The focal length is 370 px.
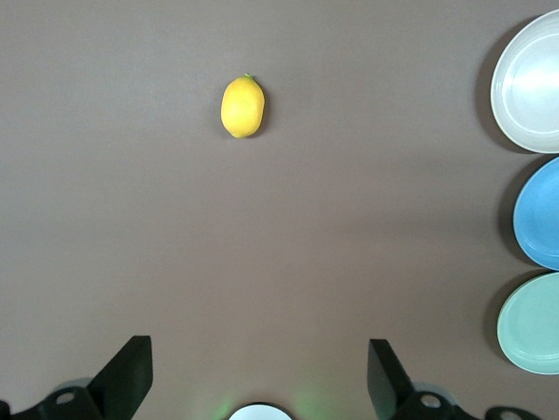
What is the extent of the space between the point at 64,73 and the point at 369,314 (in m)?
0.651

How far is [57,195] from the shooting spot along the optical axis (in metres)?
0.641

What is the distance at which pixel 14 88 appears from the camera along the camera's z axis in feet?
1.971

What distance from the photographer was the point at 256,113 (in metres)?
0.541

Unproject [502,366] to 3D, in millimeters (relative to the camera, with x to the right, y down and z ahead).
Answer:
(415, 290, 666)

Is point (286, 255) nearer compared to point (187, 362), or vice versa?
point (286, 255)

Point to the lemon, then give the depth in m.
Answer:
[241, 106], 0.531 m

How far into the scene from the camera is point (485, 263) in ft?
2.037

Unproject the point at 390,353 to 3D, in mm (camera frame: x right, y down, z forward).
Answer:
(41, 53, 133)

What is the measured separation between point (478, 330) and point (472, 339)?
0.072 feet

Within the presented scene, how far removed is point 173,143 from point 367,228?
0.352 m

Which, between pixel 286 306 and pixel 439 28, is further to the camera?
pixel 286 306

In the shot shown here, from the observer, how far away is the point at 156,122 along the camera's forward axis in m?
0.599

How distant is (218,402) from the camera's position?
0.727m

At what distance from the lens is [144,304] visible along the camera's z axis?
0.683 meters

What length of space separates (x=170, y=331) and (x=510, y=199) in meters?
0.641

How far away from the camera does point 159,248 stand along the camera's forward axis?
2.141ft

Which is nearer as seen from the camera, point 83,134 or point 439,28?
point 439,28
